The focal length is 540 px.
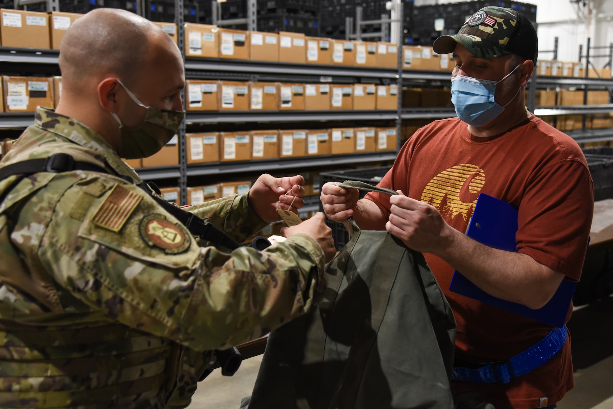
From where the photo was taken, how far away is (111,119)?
1005 millimetres

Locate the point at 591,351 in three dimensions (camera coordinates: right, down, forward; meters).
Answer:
(1.85, 0.96, 3.49)

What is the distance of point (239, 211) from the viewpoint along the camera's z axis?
1463mm

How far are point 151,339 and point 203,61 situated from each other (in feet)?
12.0

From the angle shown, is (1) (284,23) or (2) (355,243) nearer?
(2) (355,243)

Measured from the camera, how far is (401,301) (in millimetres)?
1159

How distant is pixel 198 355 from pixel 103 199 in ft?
1.36

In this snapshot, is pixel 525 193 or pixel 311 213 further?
pixel 311 213

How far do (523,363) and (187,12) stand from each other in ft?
17.4

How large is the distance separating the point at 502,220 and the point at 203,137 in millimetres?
3416

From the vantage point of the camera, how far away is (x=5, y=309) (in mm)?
871

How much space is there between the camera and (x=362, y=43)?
17.9ft

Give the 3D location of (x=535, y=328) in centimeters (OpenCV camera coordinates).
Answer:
(57, 31, 132)

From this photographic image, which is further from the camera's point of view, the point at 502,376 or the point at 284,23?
the point at 284,23

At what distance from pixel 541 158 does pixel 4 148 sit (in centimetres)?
331

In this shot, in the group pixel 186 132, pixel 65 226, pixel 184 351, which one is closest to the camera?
pixel 65 226

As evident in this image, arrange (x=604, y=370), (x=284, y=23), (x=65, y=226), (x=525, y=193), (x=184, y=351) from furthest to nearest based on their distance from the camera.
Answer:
(x=284, y=23), (x=604, y=370), (x=525, y=193), (x=184, y=351), (x=65, y=226)

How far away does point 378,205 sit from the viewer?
5.43 ft

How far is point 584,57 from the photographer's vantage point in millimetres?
10647

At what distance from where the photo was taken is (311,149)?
5.12 metres

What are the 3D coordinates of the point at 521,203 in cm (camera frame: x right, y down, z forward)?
(51, 0, 128)

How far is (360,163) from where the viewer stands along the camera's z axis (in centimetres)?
613

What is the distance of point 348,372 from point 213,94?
3.51 metres
